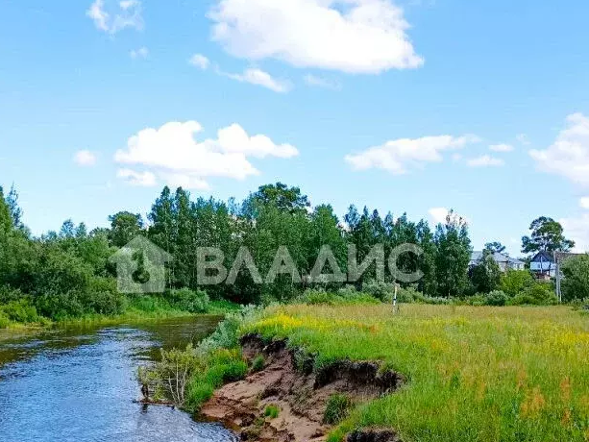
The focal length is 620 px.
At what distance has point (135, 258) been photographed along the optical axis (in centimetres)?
6486

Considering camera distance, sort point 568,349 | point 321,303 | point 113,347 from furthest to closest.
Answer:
1. point 321,303
2. point 113,347
3. point 568,349

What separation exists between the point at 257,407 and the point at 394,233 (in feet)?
190

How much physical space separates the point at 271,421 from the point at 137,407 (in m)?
4.99

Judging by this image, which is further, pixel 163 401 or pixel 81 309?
pixel 81 309

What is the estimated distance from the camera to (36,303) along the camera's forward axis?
152 feet

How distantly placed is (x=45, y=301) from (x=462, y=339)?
38.8 metres

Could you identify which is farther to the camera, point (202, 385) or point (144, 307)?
point (144, 307)

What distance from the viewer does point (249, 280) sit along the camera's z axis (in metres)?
67.4

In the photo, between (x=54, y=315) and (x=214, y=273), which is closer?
(x=54, y=315)

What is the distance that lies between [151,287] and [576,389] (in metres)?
55.9

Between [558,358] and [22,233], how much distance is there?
52.7 m

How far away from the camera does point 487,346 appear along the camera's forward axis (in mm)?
14105

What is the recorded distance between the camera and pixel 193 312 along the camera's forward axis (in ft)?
198

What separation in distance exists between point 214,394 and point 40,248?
3599 cm

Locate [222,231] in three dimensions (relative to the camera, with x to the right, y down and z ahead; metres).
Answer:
(-8.09, 1.20, 69.62)

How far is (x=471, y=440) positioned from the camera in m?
7.02

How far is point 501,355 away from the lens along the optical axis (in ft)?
41.3

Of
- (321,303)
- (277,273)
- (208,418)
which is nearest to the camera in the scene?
(208,418)

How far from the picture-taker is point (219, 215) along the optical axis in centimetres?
7124

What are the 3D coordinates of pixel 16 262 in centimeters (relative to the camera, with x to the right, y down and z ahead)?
(-2166, 327, 4765)

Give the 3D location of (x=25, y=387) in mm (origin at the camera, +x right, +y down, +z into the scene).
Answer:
(-9087, 5627, 20337)

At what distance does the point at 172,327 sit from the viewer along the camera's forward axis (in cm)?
4421
